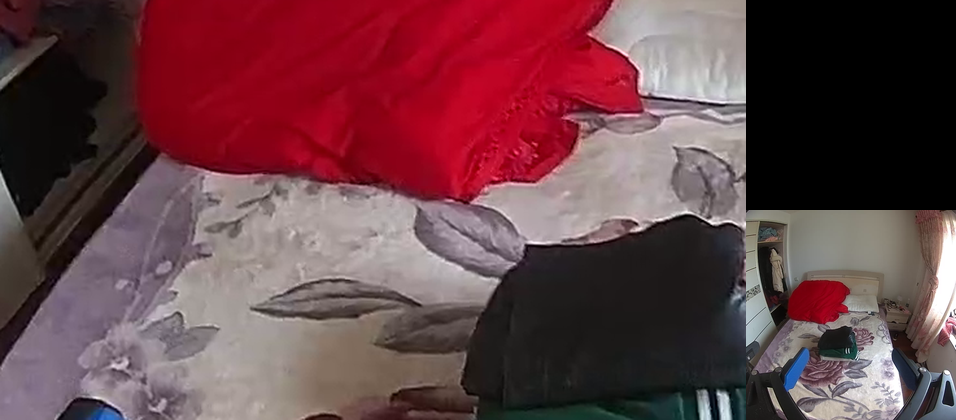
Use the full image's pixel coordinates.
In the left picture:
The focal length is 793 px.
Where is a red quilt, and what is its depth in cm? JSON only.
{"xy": [378, 28], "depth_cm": 136.8}
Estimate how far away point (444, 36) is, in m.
1.341
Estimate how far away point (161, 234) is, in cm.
117.5
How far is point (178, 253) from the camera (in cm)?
113.4
